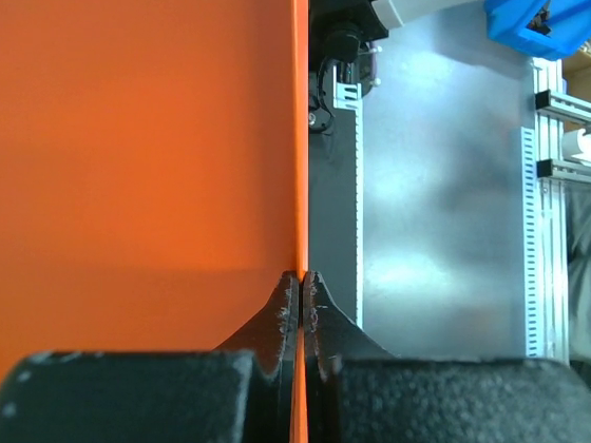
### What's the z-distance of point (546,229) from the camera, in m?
0.719m.

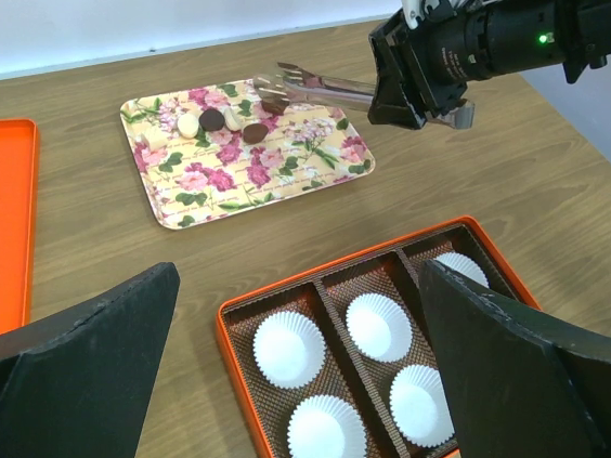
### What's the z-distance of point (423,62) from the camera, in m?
0.357m.

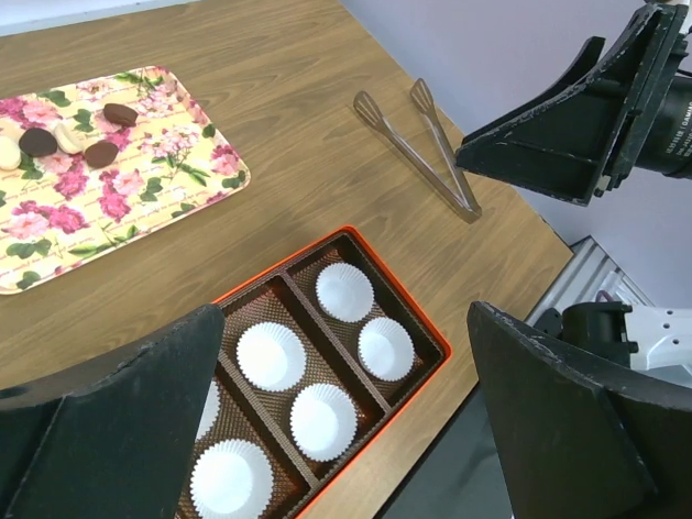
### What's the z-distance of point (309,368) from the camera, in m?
0.459m.

